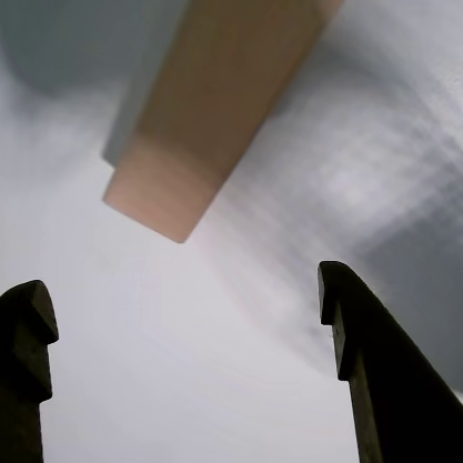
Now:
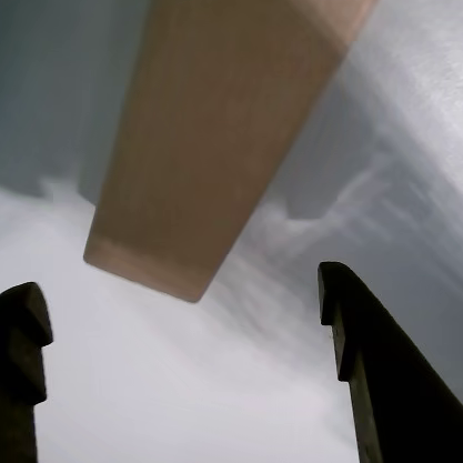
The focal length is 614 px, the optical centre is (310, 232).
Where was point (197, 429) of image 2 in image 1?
[161, 322]
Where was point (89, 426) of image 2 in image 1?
[65, 324]
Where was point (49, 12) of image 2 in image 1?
out of view
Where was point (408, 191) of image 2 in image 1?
[343, 81]
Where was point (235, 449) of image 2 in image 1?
[197, 346]
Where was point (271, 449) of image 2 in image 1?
[229, 346]
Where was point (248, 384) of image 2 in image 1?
[207, 271]
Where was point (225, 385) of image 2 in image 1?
[187, 273]
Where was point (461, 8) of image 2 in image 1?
out of view
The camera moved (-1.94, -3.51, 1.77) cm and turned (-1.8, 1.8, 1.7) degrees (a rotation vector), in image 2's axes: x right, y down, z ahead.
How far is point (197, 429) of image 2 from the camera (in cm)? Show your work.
Match in image 1: (161, 322)
Lens distortion: too large to triangulate
Depth by eye ≈ 17.6 cm
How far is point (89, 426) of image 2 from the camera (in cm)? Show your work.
Match in image 1: (65, 324)
Lens distortion: too large to triangulate
Depth by eye ≈ 18.1 cm
